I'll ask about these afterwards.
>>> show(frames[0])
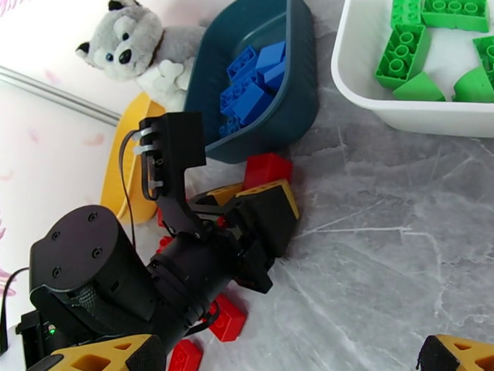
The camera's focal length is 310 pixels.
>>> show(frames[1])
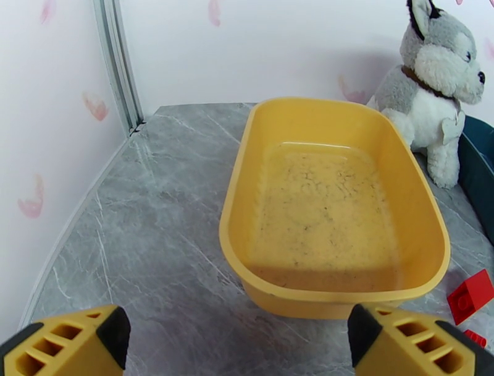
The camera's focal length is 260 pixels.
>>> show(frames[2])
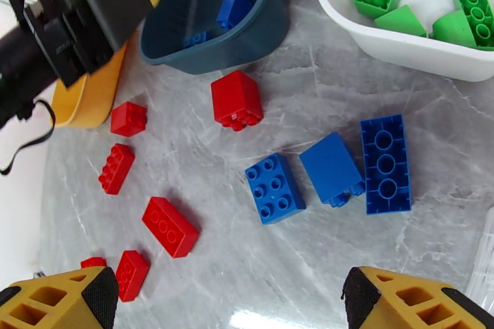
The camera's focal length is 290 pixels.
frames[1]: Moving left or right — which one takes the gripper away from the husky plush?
Left.
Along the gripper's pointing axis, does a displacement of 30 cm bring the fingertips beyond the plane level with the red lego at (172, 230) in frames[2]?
Yes.
